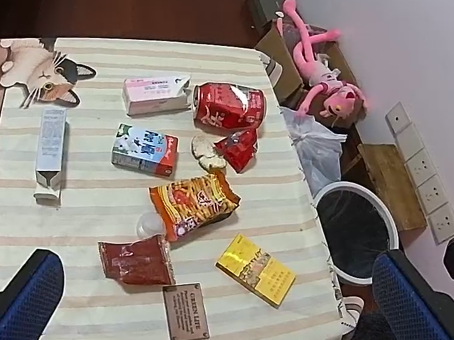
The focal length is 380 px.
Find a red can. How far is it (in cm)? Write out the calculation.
Location: (228, 106)
Edges: (194, 106), (264, 106)
Span in the image = 264 - 194 = 70 px
Physical span ≈ 11.1 cm
Distance from the camera = focal length · physical span / span in the image = 380 · 11.1 / 70 = 60.3 cm
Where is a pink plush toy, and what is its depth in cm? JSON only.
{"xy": [344, 98], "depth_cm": 106.7}
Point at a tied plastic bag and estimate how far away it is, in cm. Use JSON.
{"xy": [317, 145], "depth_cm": 107.3}
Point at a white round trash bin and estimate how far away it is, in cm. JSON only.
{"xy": [358, 223], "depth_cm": 90.0}
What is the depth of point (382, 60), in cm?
112.5
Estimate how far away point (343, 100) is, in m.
1.069
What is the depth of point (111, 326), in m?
0.395
